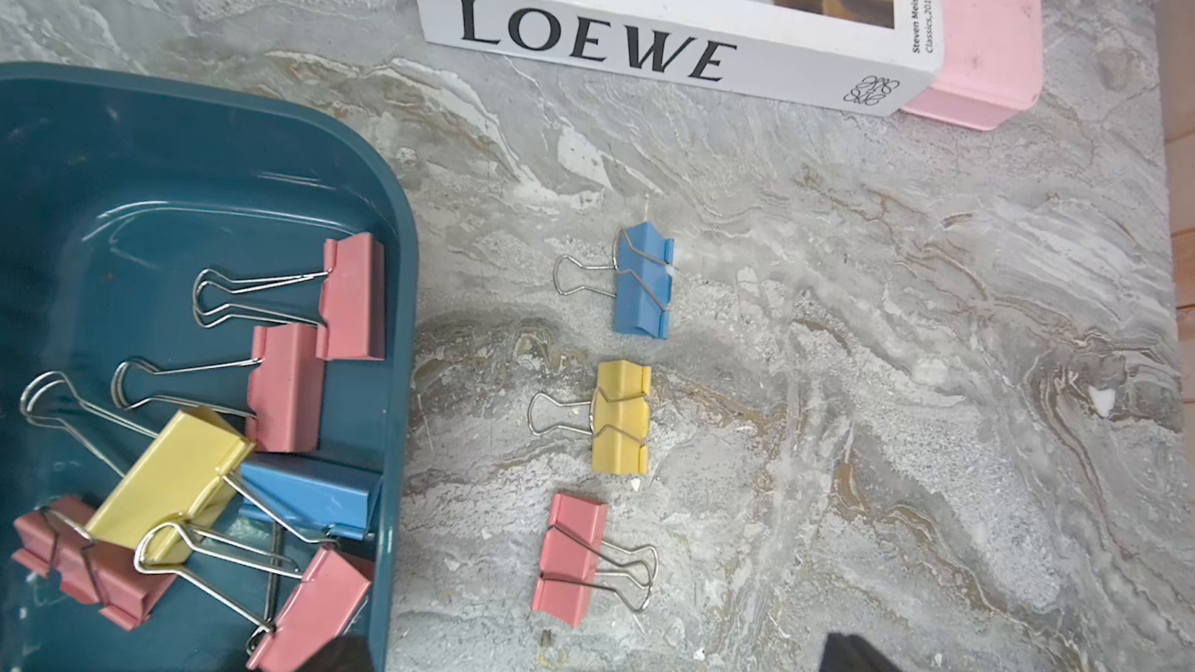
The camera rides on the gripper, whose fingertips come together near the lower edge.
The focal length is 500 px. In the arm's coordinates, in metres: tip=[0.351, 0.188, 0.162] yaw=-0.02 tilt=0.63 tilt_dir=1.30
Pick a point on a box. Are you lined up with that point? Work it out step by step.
Box: pixel (808, 22)
Where the gripper would land if lowered straight down: (547, 538)
Offset right in the picture ≈ 0.123 m
Offset up in the picture ≈ 0.243 m
Picture right, in the arm's axes = (cos(yaw), sin(yaw)) = (cos(-0.02), sin(-0.02)) = (1.000, -0.020)
Picture up, in the arm's axes = (-sin(yaw), cos(yaw)) = (0.020, 1.000)
Move = offset right · picture right + offset up · picture up = 0.123 · (1.000, -0.020) + 0.243 · (0.020, 1.000) = (0.128, 0.241) m
New position = tip + move = (0.351, 0.188) + (0.128, 0.241) = (0.479, 0.429) m
Length of the move = √(0.128² + 0.241²) = 0.273 m
Lined up (within 0.02 m)? 0.273 ≥ 0.02, so no
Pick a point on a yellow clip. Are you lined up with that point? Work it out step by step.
Yellow clip: pixel (173, 481)
Where the gripper would land if lowered straight down: (547, 538)
Offset right in the picture ≈ -0.145 m
Offset up in the picture ≈ 0.025 m
Picture right, in the arm's axes = (cos(yaw), sin(yaw)) = (cos(-0.02), sin(-0.02)) = (1.000, -0.020)
Picture up, in the arm's axes = (-sin(yaw), cos(yaw)) = (0.020, 1.000)
Move = offset right · picture right + offset up · picture up = -0.145 · (1.000, -0.020) + 0.025 · (0.020, 1.000) = (-0.144, 0.028) m
New position = tip + move = (0.351, 0.188) + (-0.144, 0.028) = (0.207, 0.216) m
Length of the move = √((-0.144)² + 0.028²) = 0.147 m
Lined up (within 0.02 m)? 0.147 ≥ 0.02, so no
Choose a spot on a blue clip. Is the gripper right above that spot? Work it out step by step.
Blue clip: pixel (321, 497)
Where the gripper would land if lowered straight down: (547, 538)
Offset right in the picture ≈ -0.096 m
Offset up in the picture ≈ 0.019 m
Picture right, in the arm's axes = (cos(yaw), sin(yaw)) = (cos(-0.02), sin(-0.02)) = (1.000, -0.020)
Picture up, in the arm's axes = (-sin(yaw), cos(yaw)) = (0.020, 1.000)
Move = offset right · picture right + offset up · picture up = -0.096 · (1.000, -0.020) + 0.019 · (0.020, 1.000) = (-0.096, 0.021) m
New position = tip + move = (0.351, 0.188) + (-0.096, 0.021) = (0.255, 0.209) m
Length of the move = √((-0.096)² + 0.021²) = 0.098 m
Lined up (within 0.02 m)? 0.098 ≥ 0.02, so no
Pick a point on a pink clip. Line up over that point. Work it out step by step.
Pink clip: pixel (355, 293)
Where the gripper would land if lowered straight down: (547, 538)
Offset right in the picture ≈ -0.088 m
Offset up in the picture ≈ 0.100 m
Picture right, in the arm's axes = (cos(yaw), sin(yaw)) = (cos(-0.02), sin(-0.02)) = (1.000, -0.020)
Picture up, in the arm's axes = (-sin(yaw), cos(yaw)) = (0.020, 1.000)
Move = offset right · picture right + offset up · picture up = -0.088 · (1.000, -0.020) + 0.100 · (0.020, 1.000) = (-0.086, 0.102) m
New position = tip + move = (0.351, 0.188) + (-0.086, 0.102) = (0.265, 0.290) m
Length of the move = √((-0.086)² + 0.102²) = 0.133 m
Lined up already (within 0.02 m)? 0.133 ≥ 0.02, so no
